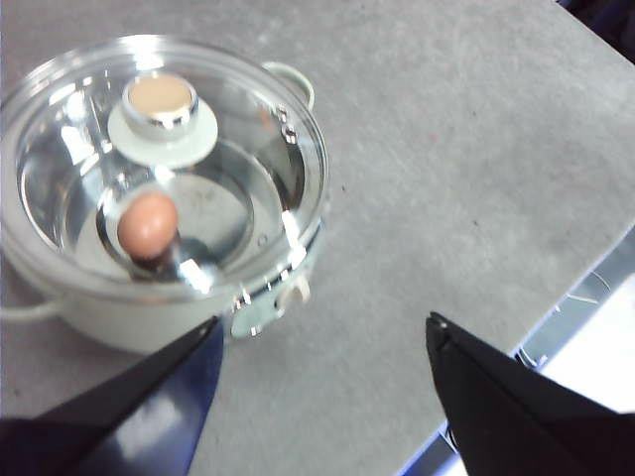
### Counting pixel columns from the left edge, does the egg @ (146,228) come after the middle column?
no

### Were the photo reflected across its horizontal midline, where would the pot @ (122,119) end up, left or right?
left

